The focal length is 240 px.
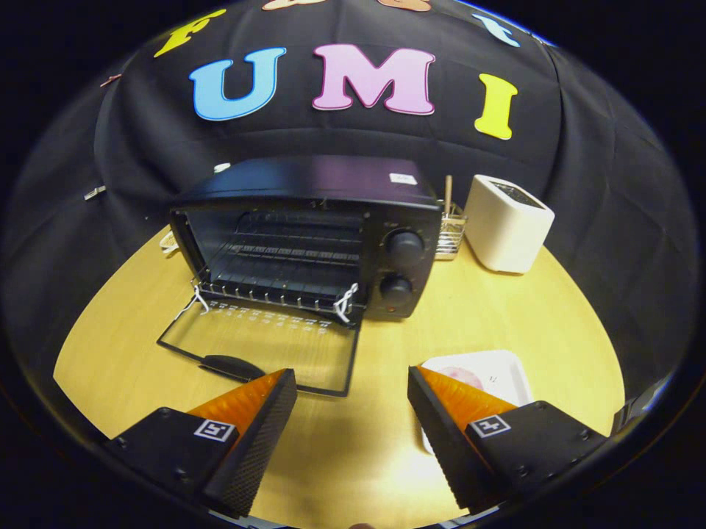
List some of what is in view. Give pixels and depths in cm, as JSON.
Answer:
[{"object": "table", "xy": [538, 309], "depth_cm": 34.4}, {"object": "white tray", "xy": [508, 371], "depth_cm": 24.8}]

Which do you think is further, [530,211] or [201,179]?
[201,179]

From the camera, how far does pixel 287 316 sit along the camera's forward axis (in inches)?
13.27

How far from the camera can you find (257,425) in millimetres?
72

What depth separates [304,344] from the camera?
297 millimetres

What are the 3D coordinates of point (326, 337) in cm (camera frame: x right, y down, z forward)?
(-3.6, 11.2, 30.8)

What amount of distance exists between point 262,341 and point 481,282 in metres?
0.39

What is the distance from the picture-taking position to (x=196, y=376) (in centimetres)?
23.4

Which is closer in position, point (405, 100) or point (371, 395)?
point (371, 395)

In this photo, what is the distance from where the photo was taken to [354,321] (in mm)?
291

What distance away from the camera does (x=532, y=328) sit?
309 mm

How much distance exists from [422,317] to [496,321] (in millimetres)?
128

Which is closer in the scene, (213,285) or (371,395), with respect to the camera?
(371,395)

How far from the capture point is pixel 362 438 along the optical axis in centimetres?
18.8

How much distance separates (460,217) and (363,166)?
0.795 feet

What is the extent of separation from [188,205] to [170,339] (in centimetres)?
23.5

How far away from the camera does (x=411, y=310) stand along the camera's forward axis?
12.37 inches

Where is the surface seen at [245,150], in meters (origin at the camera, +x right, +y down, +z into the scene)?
(-0.335, -0.414, 0.620)
